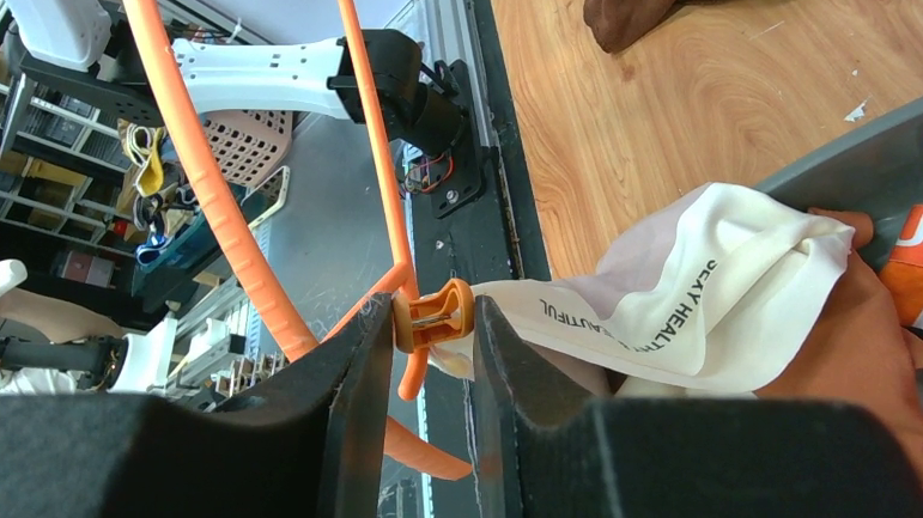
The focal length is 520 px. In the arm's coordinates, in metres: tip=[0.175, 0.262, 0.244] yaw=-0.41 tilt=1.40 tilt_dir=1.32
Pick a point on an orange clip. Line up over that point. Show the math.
Orange clip: pixel (433, 320)
Going straight down, the gripper lands at: (435, 307)
Gap right in the image ≈ -0.001 m
Gap up in the image ≈ -0.004 m
Image right, in the arm's axes = (cos(yaw), sin(yaw)) = (cos(-0.41), sin(-0.41)) = (0.917, -0.399)
Image up, in the arm's axes = (-sin(yaw), cos(yaw)) = (0.399, 0.917)
Move = gap right · image right + gap up · image up = -0.001 · (0.917, -0.399) + (-0.004) · (0.399, 0.917) = (-0.003, -0.003) m
Goal = tip + move = (0.175, 0.262) + (-0.003, -0.003) = (0.172, 0.259) m
Length of the move = √((-0.003)² + (-0.003)²) = 0.004 m
Lined up already (within 0.02 m)? 0.004 < 0.02, so yes
